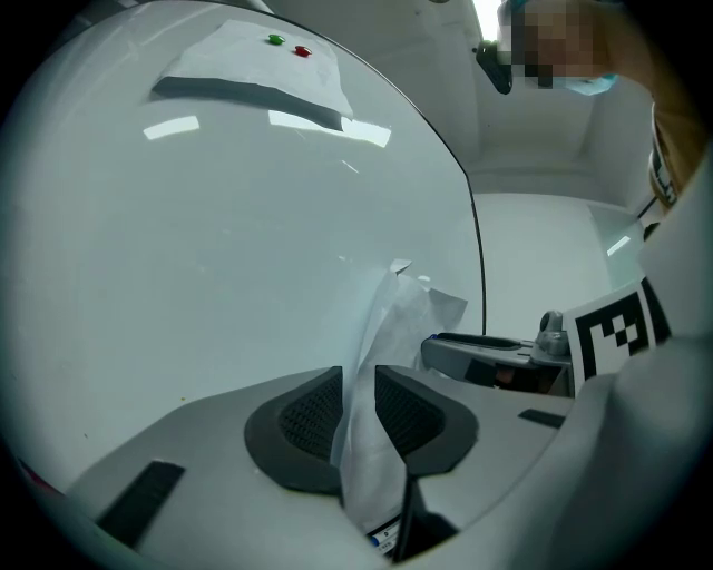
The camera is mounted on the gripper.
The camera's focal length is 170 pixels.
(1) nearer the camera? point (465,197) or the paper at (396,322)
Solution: paper at (396,322)
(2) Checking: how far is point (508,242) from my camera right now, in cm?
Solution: 107
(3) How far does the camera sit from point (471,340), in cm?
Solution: 16
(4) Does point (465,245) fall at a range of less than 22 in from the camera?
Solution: Yep
